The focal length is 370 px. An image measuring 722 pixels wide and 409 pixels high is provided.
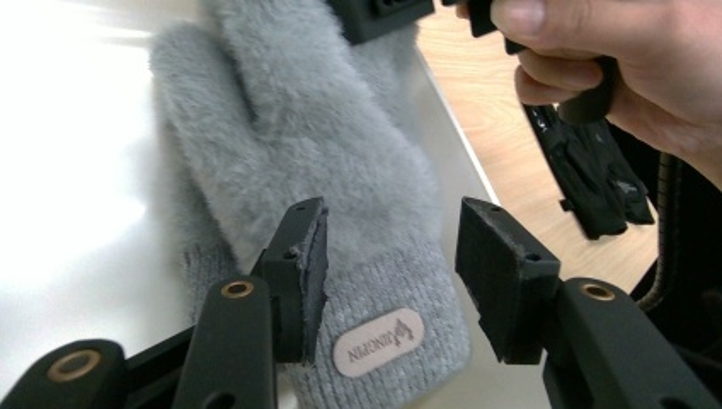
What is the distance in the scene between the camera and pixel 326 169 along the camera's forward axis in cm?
15.2

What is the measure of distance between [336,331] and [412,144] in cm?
8.8

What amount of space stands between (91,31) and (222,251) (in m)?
0.14

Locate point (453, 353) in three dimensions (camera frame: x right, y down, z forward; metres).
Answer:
(0.038, 0.062, 0.153)

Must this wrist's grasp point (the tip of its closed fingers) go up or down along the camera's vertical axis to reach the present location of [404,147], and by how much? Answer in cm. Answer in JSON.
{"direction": "up", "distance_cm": 3.2}

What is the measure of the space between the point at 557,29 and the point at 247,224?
5.41 inches

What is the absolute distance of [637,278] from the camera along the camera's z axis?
43.3 centimetres

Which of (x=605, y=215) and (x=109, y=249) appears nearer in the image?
(x=109, y=249)

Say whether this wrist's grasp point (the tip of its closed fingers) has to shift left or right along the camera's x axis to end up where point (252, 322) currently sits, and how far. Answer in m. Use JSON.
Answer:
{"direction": "left", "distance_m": 0.026}

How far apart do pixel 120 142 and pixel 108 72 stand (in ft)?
0.14

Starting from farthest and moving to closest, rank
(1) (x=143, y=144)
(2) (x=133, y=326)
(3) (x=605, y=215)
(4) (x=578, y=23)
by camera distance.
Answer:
1. (3) (x=605, y=215)
2. (1) (x=143, y=144)
3. (2) (x=133, y=326)
4. (4) (x=578, y=23)

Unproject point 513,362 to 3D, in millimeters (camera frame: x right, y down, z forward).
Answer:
(32, 33, 77)

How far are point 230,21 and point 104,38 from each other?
100 millimetres

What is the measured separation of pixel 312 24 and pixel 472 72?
310 millimetres

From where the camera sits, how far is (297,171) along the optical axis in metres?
0.15

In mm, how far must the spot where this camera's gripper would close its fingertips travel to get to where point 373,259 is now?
42

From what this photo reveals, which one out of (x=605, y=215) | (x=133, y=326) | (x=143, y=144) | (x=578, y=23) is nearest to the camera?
(x=578, y=23)

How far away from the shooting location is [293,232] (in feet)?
0.27

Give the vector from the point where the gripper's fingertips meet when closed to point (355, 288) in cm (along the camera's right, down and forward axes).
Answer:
(-1.2, 2.6, 3.5)

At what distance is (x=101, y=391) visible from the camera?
46mm

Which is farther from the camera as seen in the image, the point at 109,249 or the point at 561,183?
the point at 561,183

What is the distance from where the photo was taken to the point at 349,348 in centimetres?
14.3

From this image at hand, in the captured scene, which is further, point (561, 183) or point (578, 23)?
point (561, 183)

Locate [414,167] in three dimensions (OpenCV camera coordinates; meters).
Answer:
(0.023, -0.016, 0.160)

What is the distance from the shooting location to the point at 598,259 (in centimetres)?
39.8

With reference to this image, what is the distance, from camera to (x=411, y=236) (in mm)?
158

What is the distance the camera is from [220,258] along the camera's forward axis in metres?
0.17
